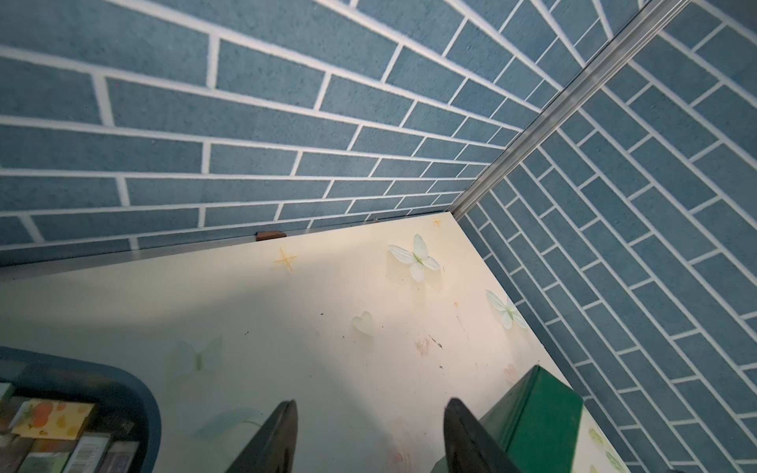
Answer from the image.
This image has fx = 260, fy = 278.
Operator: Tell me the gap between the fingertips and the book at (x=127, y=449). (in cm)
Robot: 22.0 cm
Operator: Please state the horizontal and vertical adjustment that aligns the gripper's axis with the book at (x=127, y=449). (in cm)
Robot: left by 17.8 cm, down by 11.8 cm
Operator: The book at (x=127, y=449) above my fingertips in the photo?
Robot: no
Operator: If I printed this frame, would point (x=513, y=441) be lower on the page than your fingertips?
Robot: yes
